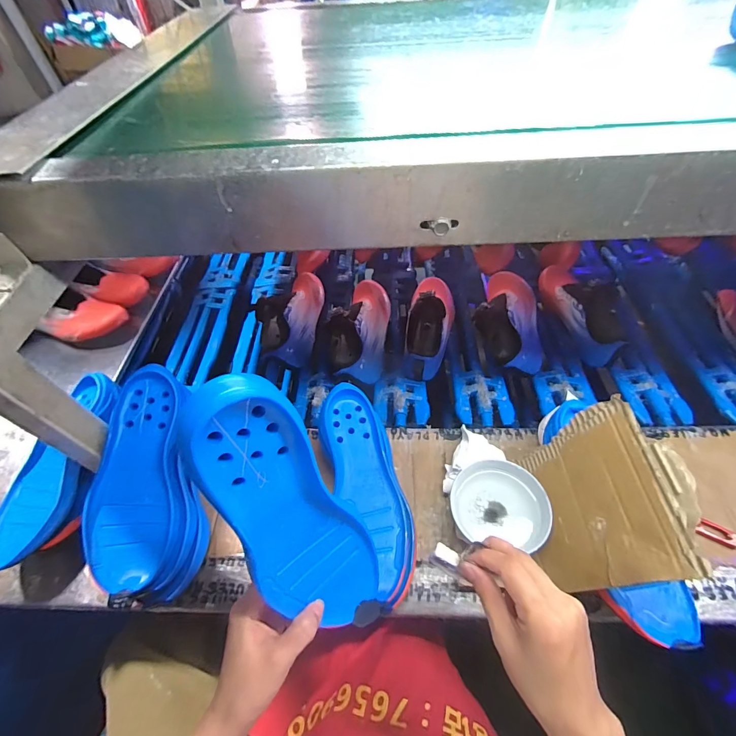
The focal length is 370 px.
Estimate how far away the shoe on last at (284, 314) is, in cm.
73.7
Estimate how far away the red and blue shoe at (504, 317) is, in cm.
69.6
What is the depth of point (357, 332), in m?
0.666
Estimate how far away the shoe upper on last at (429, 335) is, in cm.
67.8
